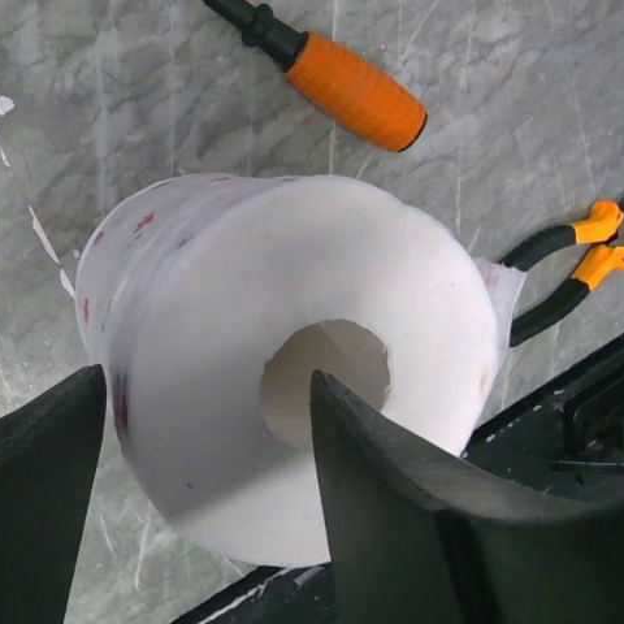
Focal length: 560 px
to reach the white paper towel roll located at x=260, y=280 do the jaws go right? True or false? True
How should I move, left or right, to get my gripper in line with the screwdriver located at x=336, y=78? Easy: right.
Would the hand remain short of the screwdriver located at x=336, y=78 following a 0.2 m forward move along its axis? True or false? False
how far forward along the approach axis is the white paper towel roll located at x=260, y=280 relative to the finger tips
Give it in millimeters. I'd say 10 mm.
